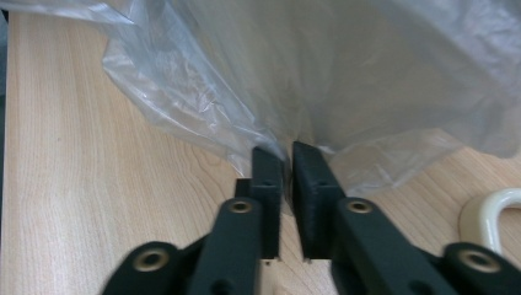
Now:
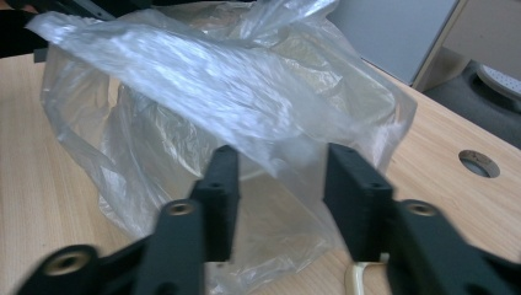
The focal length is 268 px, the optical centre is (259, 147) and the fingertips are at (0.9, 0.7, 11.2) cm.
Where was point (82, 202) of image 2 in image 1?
[104, 94]
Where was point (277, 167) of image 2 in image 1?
out of view
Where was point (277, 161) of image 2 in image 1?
out of view
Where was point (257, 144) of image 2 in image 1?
out of view
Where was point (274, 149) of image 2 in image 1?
out of view
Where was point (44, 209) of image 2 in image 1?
[62, 100]
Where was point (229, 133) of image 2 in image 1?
out of view
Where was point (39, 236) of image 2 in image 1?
[55, 128]
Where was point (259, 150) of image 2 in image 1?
out of view
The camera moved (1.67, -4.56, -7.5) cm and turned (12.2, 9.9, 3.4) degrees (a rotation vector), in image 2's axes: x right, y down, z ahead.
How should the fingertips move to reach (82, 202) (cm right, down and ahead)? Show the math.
Same point in image 1: (104, 94)
Lens distortion: small
Corrected for the turn = (104, 94) rotated by (-12.2, -9.9, -3.4) degrees = (36, 161)
Disparity in x = 36 - 82 = -46 px
Pixels from centre = 36 - 259 = -223 px
Depth = (focal length * move right - pixels from centre * move ahead) / disparity = (268 * 1.67 - (-223) * (-7.5)) / (-46) = (447.56 - 1672.5) / (-46) = -1224.94 / (-46) = 26.6 cm
Right of the camera: about -17.8 cm
Down from the camera: about 5.5 cm
Offset = (right, down, depth) - fingertips = (-17.8, 5.5, 26.6) - (0.9, 0.7, 11.2) = (-18.7, 4.8, 15.4) cm
Would closing now pinch that exact spot? no
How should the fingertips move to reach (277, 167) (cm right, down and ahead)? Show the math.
Same point in image 1: out of view, so can't triangulate
Depth: about 11.2 cm
Right of the camera = (x - centre x) * depth / focal length = (277 - 259) * 11.2 / 268 = 0.8 cm
Down from the camera = (y - centre y) * depth / focal length = (167 - 147) * 11.2 / 268 = 0.8 cm
Offset = (right, down, depth) - fingertips = (0.8, 0.8, 11.2) - (0.9, 0.7, 11.2) = (-0.1, 0.1, 0.0) cm
Would closing now pinch that exact spot? yes
